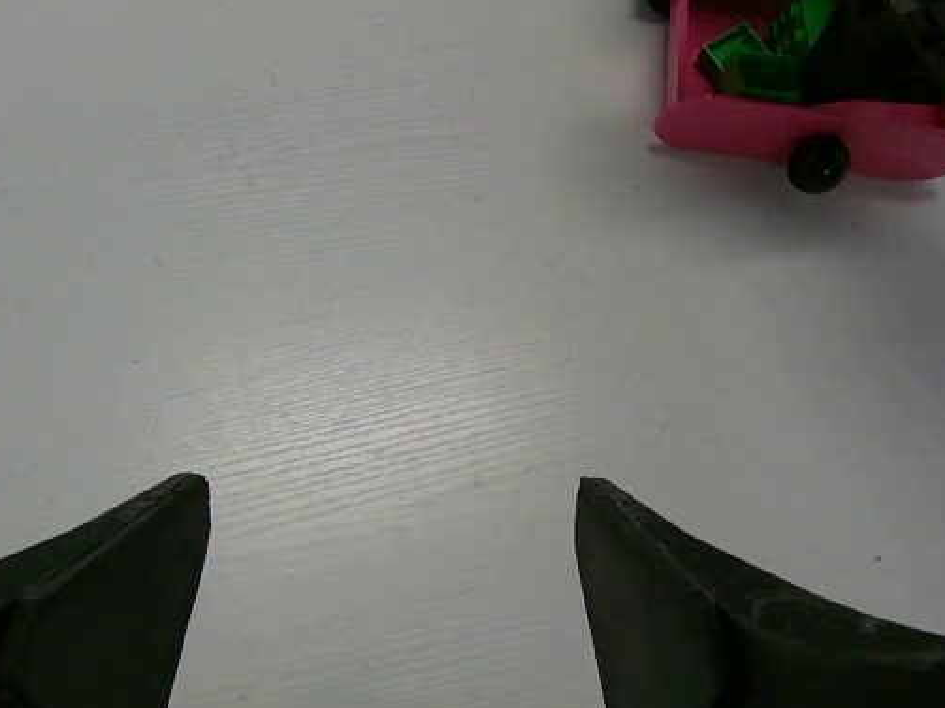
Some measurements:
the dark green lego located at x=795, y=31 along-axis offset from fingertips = 32.9cm
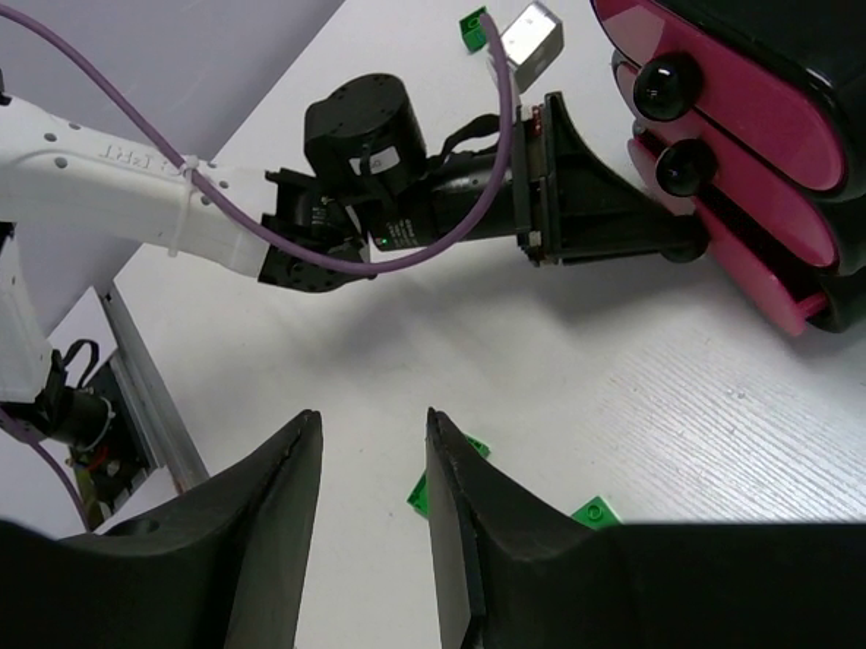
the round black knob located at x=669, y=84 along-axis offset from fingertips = 18.4cm
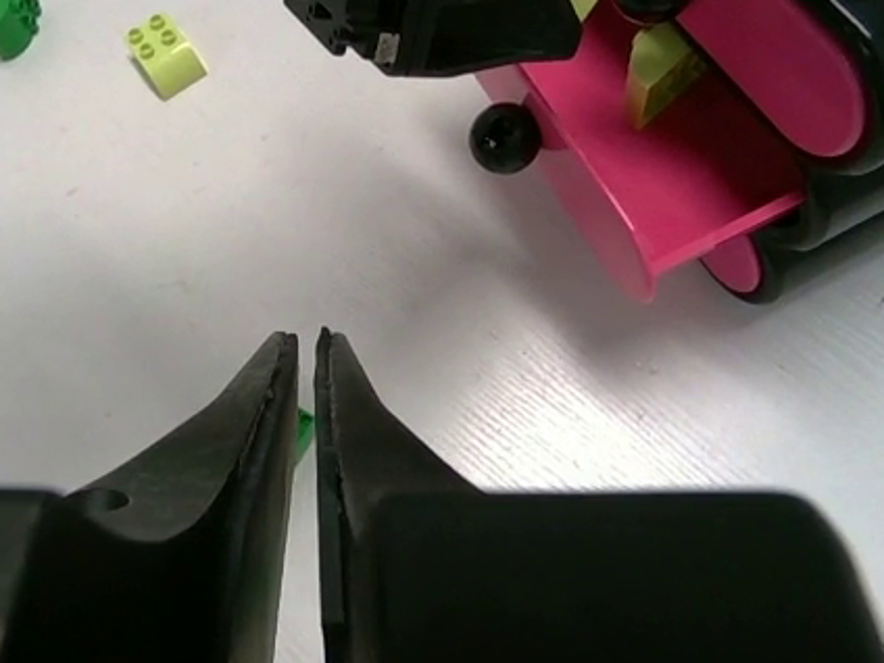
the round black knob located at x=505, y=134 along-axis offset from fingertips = 17.3cm
